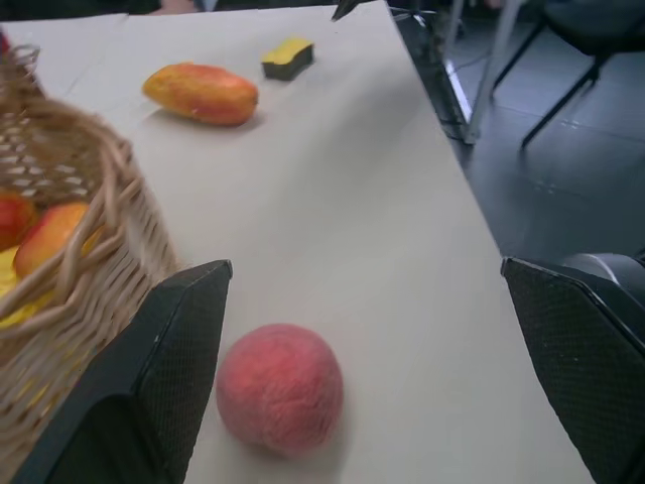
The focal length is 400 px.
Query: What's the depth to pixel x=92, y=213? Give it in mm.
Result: Its depth is about 133 mm.
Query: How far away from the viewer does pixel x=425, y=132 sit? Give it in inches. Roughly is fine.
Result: Somewhere near 14 in.
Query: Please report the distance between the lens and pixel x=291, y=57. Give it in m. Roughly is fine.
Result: 0.43 m.
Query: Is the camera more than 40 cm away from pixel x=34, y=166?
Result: No
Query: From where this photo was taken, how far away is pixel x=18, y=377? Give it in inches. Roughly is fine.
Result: About 5 in.
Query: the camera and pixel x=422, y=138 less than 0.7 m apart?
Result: Yes
